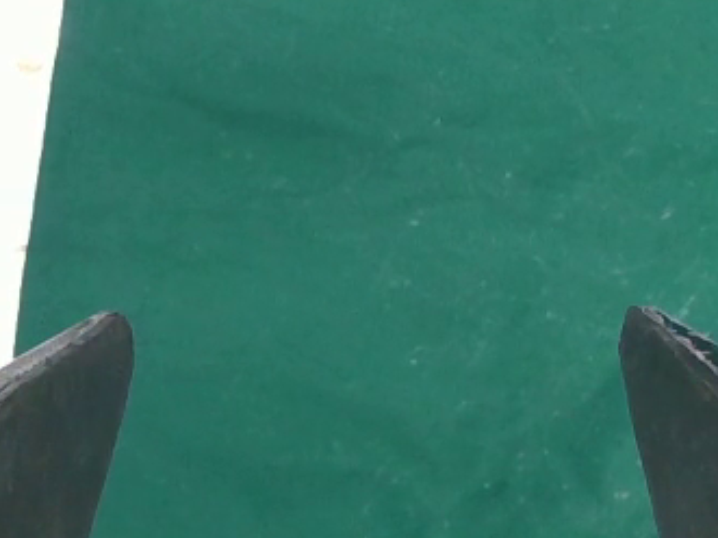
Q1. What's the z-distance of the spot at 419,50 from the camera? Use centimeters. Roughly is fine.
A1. Relative to the camera, the spot at 419,50 sits at a depth of 28 centimeters.

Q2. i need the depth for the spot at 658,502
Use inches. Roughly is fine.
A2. The spot at 658,502 lies at roughly 5 inches from the camera.

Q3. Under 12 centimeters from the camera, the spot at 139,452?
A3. no

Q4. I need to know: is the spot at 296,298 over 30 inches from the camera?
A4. no

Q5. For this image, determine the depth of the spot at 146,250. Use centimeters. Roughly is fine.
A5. From where the picture was taken, the spot at 146,250 is about 28 centimeters away.

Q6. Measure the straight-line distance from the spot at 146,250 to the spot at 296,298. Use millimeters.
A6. Measured point to point, the spot at 146,250 and the spot at 296,298 are 50 millimeters apart.

